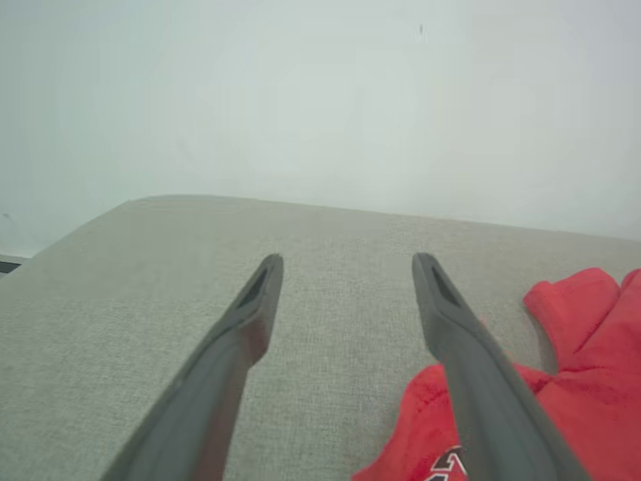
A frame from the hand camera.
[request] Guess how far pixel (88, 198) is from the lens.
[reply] Around 72 centimeters.
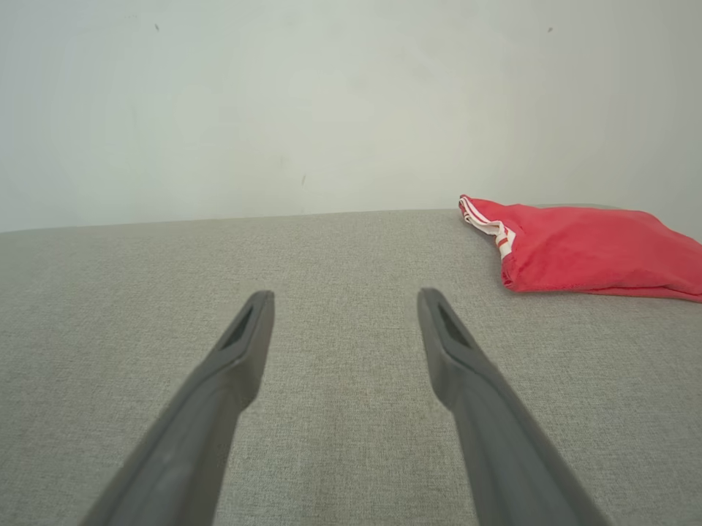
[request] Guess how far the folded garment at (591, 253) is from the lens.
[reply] Around 30 centimeters.
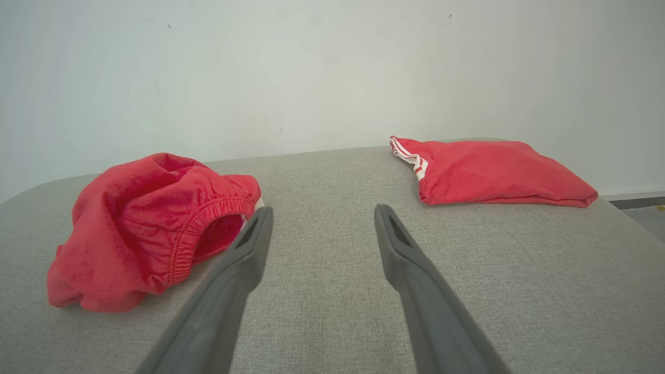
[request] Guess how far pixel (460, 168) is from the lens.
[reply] Around 32 centimeters.
